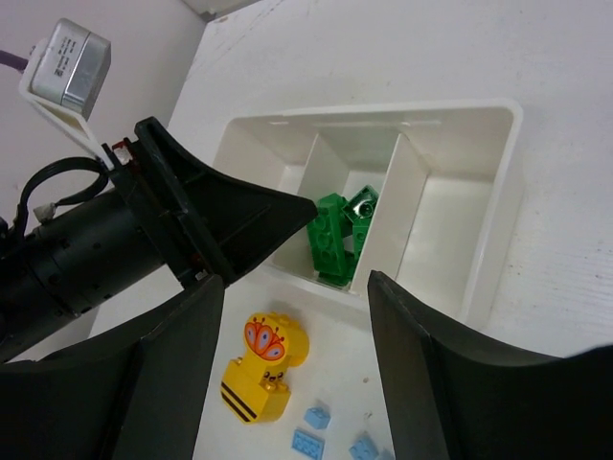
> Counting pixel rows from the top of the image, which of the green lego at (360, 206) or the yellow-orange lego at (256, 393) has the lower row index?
the green lego
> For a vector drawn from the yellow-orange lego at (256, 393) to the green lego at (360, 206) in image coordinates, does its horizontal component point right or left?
right
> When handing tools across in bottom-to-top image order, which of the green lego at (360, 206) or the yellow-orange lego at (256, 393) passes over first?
the yellow-orange lego
